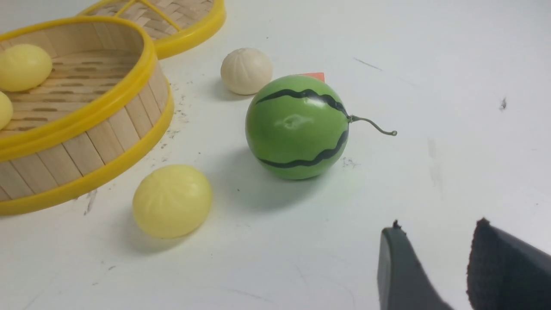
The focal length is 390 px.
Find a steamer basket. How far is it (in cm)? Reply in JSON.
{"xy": [88, 124], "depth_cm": 29.3}
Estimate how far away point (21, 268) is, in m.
0.274
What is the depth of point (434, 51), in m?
0.421
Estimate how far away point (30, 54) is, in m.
0.386
